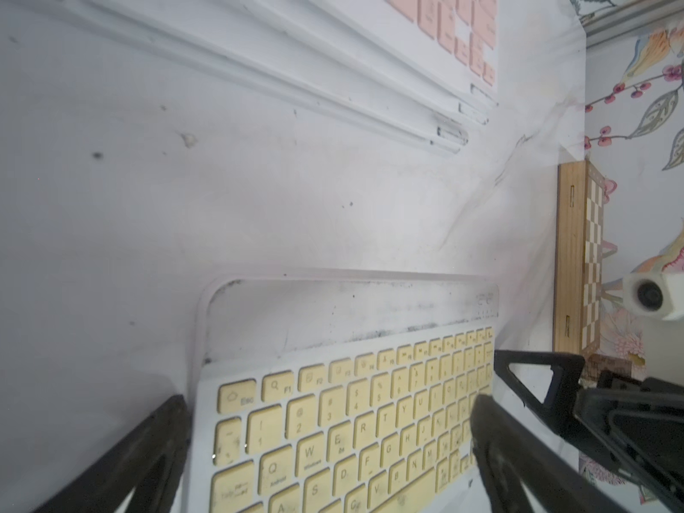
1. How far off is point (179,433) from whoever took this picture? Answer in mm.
Its depth is about 89 mm.
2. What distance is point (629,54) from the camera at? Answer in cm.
Approximately 50.1 cm.
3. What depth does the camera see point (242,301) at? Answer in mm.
Roughly 107 mm.
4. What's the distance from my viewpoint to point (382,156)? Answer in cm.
Approximately 15.6 cm.
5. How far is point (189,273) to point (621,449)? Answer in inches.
Approximately 8.7 in.
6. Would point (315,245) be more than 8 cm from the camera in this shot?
Yes.
